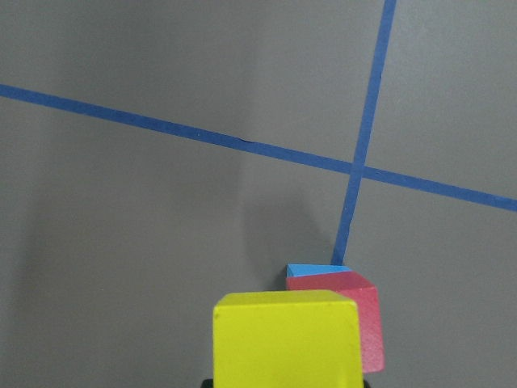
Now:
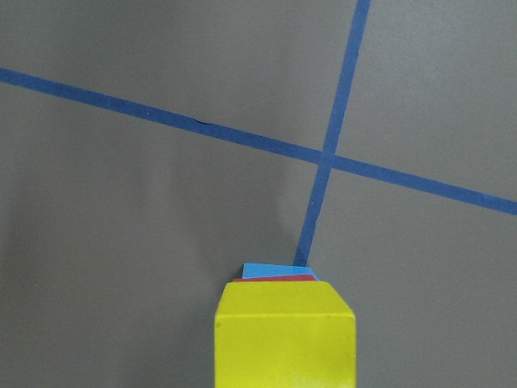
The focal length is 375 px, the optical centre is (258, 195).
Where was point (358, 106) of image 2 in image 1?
[383, 122]
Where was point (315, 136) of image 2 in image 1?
[346, 149]
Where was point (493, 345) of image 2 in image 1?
[511, 331]
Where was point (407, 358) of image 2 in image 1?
[435, 345]
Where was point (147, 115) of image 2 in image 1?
[198, 136]
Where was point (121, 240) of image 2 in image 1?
[178, 247]
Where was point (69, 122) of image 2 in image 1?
[129, 144]
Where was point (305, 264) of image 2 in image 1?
[341, 263]
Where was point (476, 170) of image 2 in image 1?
[488, 175]
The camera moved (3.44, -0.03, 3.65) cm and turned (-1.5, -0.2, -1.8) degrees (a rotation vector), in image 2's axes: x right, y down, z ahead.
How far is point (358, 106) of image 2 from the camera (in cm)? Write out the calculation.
Match in image 1: (383, 122)
Lens distortion: small
With the camera's turn undone = (383, 122) rotated by (1.5, 0.2, 1.8) degrees = (388, 116)
Disparity in x = 388 - 358 = 30 px
Pixels from centre = 388 - 258 = 130 px
Depth = (focal length × move right - pixels from centre × move ahead) / disparity = (375 × 3.44 - 130 × 3.65) / 30 = (1290 - 474.5) / 30 = 815.5 / 30 = 27.2 cm
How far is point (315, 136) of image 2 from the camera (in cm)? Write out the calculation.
Match in image 1: (346, 149)
Lens distortion: small
With the camera's turn undone = (346, 149) rotated by (1.5, 0.2, 1.8) degrees = (349, 142)
Disparity in x = 349 - 315 = 34 px
Pixels from centre = 349 - 258 = 91 px
Depth = (focal length × move right - pixels from centre × move ahead) / disparity = (375 × 3.44 - 91 × 3.65) / 34 = (1290 - 332.15) / 34 = 957.85 / 34 = 28.2 cm
